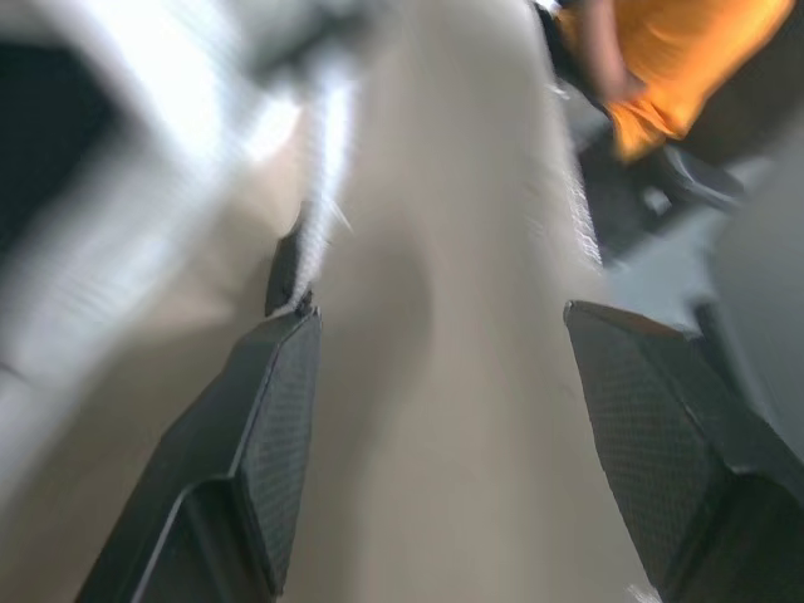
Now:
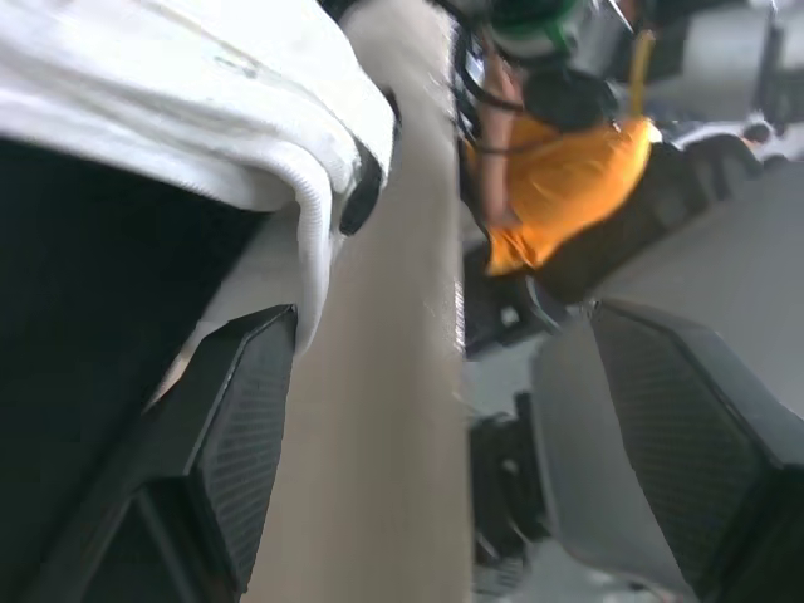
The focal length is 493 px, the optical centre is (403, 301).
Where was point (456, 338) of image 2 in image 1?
[587, 253]
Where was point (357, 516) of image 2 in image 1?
[495, 534]
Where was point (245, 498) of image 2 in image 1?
on the gripper
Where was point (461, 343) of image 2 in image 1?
[595, 257]
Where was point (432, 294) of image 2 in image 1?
[542, 208]
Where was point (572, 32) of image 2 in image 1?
out of view
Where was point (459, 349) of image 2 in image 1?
[593, 267]
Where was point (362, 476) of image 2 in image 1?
[491, 476]
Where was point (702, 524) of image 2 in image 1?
on the gripper
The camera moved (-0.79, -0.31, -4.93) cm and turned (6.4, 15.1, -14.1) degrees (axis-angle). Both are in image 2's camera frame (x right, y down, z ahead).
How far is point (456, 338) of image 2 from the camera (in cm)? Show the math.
Match in image 1: (587, 253)
Lens distortion: small
With the camera's turn undone = (587, 253) rotated by (-6.4, -15.1, 14.1) degrees = (449, 337)
Parallax in x = 449 − 456 = -7 px, too small to triangulate
Depth by eye ≈ 24.8 cm
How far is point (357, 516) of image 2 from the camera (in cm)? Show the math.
Match in image 1: (495, 534)
Lens distortion: small
With the camera's turn undone = (495, 534) rotated by (-6.4, -15.1, 14.1) degrees = (296, 606)
Parallax in y = 606 − 516 = 90 px
Pixels from centre = 606 − 301 = 305 px
Depth = (focal length × move down − pixels from centre × move ahead) ÷ parallax = (493 × (-0.31) − 305 × (-4.93)) ÷ 90 = (-152.83 − (-1503.65)) ÷ 90 = 1350.82 ÷ 90 = 15.0 cm
